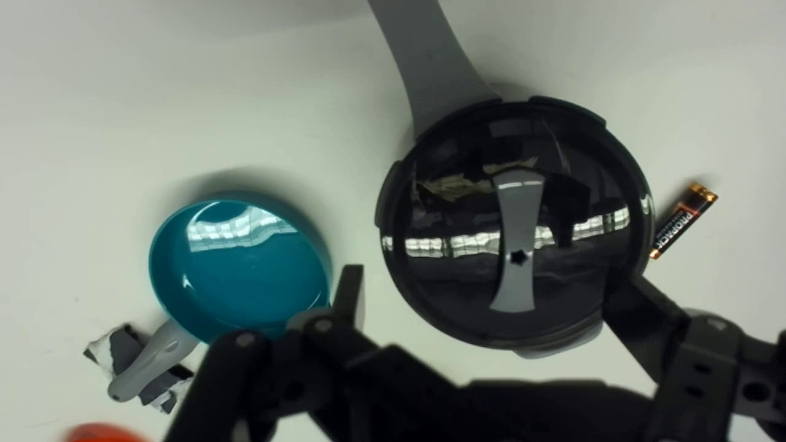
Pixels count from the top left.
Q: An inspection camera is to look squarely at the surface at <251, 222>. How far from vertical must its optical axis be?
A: 1°.
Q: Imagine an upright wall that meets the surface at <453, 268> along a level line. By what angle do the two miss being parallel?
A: 84°.
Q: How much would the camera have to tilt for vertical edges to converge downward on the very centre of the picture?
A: 26°.
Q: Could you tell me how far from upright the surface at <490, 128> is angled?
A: 71°.
